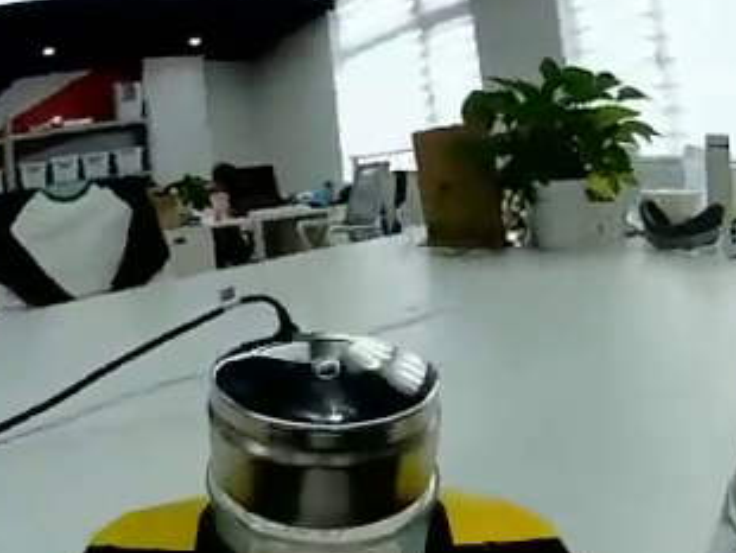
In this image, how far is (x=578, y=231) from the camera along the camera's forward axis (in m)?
0.865

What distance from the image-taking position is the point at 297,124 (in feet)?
16.046

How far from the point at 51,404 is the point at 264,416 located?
0.342m

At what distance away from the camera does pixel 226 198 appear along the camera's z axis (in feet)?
9.867

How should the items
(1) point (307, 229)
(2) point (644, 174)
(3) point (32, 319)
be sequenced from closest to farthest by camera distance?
(3) point (32, 319)
(2) point (644, 174)
(1) point (307, 229)

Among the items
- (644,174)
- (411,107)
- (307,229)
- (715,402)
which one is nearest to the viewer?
(715,402)

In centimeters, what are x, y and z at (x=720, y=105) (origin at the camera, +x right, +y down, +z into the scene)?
(165.3, -78.3, 178.9)

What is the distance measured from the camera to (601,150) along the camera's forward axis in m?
0.839

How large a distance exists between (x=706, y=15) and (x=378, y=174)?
197.3 centimetres

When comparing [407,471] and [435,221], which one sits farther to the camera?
[435,221]

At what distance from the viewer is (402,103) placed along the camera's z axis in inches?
143.29

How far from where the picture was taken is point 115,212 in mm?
1108

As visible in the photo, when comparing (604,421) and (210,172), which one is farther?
(210,172)

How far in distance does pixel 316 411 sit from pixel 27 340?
2.249 ft

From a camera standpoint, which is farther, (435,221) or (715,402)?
(435,221)

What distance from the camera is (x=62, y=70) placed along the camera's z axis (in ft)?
13.682

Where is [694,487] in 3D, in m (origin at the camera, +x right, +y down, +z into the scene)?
(0.169, 0.106, 0.198)

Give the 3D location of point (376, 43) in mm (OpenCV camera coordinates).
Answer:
(93, -1890, 3752)

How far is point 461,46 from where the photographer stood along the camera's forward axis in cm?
304.6

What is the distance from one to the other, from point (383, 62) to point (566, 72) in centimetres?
317.9

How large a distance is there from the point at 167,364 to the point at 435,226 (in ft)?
2.286

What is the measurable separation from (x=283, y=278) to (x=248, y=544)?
0.796 metres

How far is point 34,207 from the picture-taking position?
96.7 centimetres
